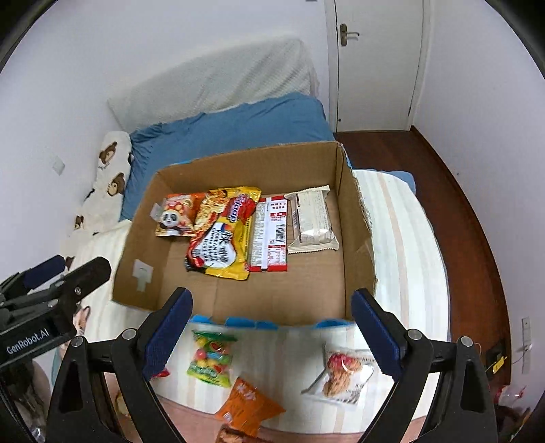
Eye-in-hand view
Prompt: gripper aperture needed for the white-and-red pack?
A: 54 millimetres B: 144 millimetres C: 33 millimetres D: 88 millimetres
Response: A

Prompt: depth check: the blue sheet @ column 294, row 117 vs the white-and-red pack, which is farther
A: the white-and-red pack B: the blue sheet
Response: B

